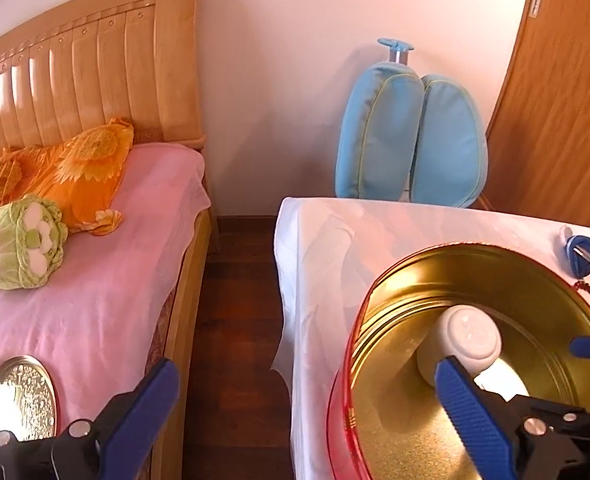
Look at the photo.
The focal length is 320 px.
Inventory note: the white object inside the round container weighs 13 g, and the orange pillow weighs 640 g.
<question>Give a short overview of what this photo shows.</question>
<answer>The photo shows a bedroom with a bed on the left, covered in pink with an orange floral pillow and a green plush-like item on it. On the right is a table with a white cloth, holding a large round container with a gold interior and a white item inside. Two light blue padded pieces stand upright behind it, and gripper fingers show at the bottom.</answer>
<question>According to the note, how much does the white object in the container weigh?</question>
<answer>13 g</answer>
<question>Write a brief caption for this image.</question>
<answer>A gripper reaches toward a white object inside a gold-lined round container in a bedroom.</answer>
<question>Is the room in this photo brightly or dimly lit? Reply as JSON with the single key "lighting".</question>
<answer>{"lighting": "bright"}</answer>
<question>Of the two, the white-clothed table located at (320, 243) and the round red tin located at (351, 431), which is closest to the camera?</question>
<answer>The round red tin</answer>
